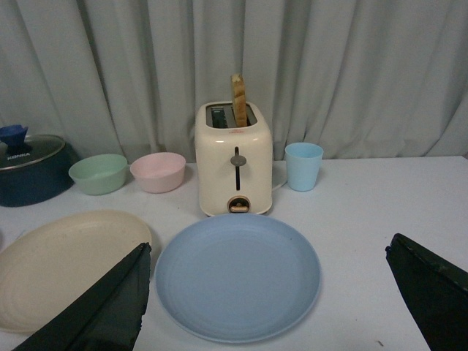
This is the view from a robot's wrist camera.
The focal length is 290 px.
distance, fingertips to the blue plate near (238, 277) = 33.0 centimetres
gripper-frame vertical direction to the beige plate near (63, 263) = down
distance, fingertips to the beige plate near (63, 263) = 44.7 centimetres
